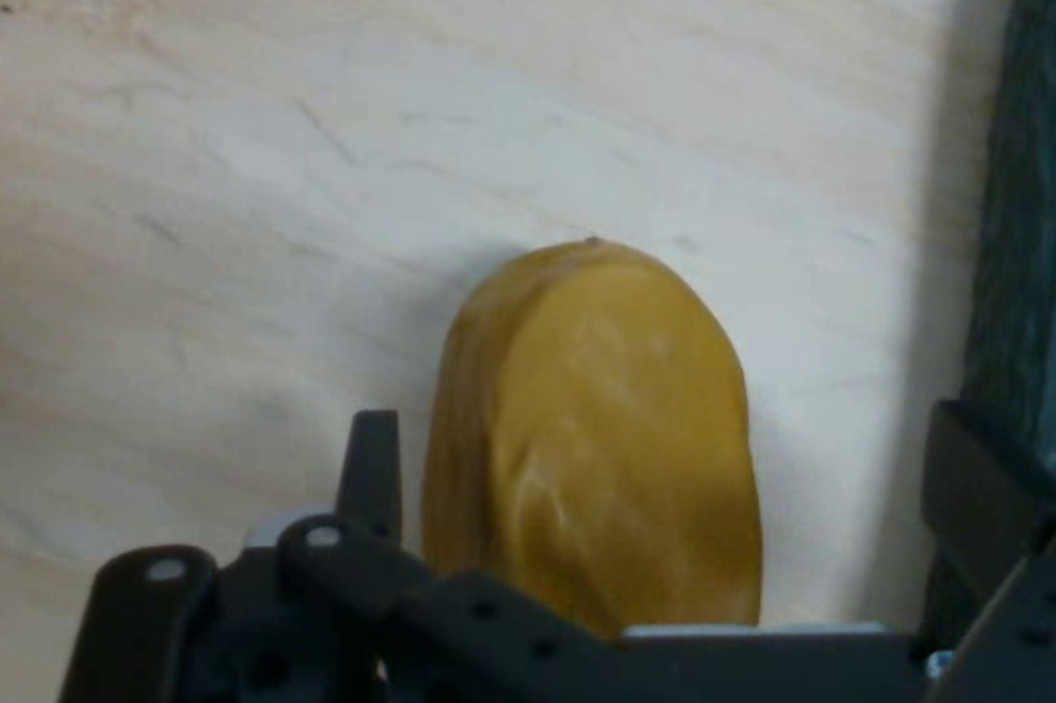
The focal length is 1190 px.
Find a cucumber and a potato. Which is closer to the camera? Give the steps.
Cucumber: pixel (1031, 168), depth ~ 23.4 cm
Potato: pixel (597, 432), depth ~ 18.4 cm
Depths: 18.4 < 23.4
Answer: potato
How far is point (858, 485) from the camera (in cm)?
24.1
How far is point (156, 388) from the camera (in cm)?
22.7
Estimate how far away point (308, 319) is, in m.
0.23
